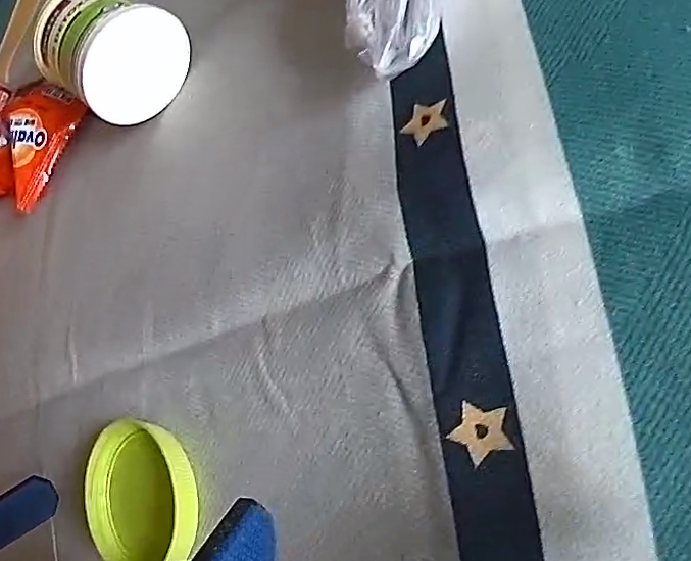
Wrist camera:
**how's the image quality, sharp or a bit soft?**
a bit soft and grainy

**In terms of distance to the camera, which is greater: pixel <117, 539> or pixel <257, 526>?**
pixel <117, 539>

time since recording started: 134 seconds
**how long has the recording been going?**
134 seconds

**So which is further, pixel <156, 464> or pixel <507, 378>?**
pixel <156, 464>

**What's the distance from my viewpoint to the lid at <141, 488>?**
20.8 cm

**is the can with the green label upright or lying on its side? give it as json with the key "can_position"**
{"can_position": "on its side"}

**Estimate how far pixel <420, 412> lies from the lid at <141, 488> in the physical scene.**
11.4 cm

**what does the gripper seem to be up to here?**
it looks like it's moving in to pick up the yellow-green round cap from the cloth.

